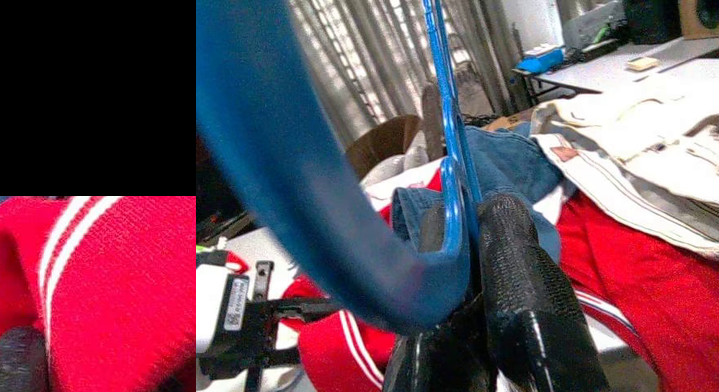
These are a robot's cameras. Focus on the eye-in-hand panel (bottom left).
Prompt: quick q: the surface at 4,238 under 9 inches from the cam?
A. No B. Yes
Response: B

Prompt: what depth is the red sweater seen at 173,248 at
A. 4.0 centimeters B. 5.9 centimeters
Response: B

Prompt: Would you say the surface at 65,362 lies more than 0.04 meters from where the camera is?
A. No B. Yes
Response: B

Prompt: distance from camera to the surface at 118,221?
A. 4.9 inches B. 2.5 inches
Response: B

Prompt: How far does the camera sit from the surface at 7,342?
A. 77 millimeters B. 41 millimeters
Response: A

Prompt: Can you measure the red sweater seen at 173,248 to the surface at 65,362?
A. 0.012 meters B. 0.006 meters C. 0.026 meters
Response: C

